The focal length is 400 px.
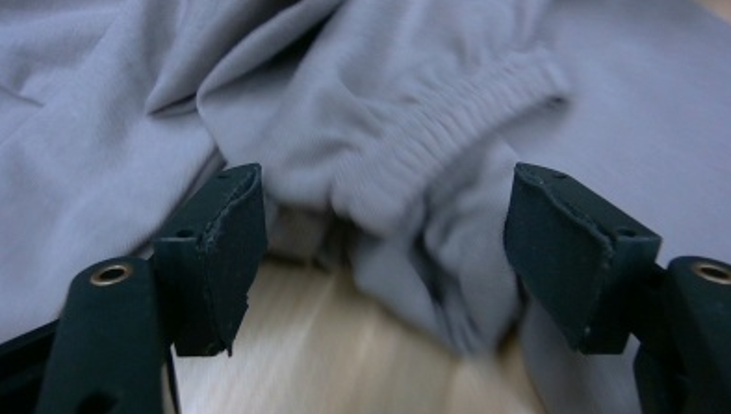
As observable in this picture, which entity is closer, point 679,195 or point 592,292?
point 592,292

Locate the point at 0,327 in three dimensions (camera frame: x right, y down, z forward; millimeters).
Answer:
(-105, 35, 115)

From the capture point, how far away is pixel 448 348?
0.399 feet

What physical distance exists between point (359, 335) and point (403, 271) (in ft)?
0.088

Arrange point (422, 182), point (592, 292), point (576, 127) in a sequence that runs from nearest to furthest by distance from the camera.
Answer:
1. point (592, 292)
2. point (422, 182)
3. point (576, 127)

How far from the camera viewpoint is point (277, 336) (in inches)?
5.23

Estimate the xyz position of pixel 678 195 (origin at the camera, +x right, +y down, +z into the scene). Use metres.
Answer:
(0.110, -0.004, 0.143)

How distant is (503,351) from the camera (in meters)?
0.122

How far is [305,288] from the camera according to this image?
0.430 ft

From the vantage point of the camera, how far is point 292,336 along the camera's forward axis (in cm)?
13.3

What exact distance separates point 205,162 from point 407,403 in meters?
0.107

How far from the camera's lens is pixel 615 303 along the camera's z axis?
7.5 cm

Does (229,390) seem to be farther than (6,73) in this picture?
No

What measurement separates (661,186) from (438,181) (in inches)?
3.48

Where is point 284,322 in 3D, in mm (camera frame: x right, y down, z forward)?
(-27, 38, 134)

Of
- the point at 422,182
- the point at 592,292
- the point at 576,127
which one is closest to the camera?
the point at 592,292

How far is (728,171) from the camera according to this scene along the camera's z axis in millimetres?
149

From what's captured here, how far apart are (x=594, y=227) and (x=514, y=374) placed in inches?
2.64

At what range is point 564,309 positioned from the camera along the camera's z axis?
8.3cm

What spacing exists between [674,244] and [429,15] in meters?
0.113

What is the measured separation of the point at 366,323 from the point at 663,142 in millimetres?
135

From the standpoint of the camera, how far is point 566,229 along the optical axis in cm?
8.2
